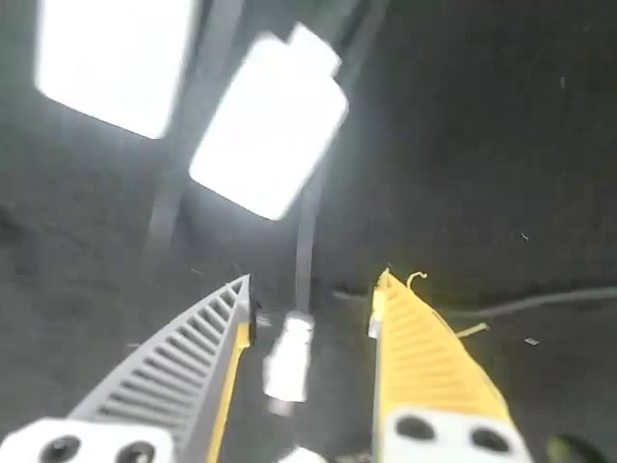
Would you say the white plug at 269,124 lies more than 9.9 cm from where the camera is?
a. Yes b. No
a

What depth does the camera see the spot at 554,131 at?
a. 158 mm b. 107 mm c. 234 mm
a

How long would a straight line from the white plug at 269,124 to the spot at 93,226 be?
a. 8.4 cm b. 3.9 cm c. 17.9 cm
a

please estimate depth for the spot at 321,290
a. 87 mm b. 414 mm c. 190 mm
c

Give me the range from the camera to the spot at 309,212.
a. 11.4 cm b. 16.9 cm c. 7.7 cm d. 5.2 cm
b

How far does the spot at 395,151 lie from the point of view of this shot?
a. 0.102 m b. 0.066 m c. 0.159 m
c

